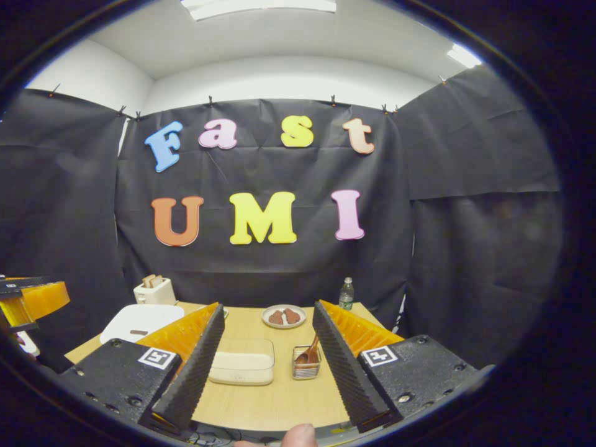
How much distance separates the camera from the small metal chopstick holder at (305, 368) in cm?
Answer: approx. 43.7 centimeters
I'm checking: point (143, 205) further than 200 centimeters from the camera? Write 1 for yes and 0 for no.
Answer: 0
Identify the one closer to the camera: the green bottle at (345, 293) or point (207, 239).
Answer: the green bottle at (345, 293)
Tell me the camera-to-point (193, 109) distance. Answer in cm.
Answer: approx. 101.1 centimeters
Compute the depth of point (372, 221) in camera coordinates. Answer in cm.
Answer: approx. 117.5 centimeters
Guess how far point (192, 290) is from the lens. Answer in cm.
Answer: approx. 97.3 centimeters
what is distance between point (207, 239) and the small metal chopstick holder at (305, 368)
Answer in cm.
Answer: approx. 88.3 centimeters
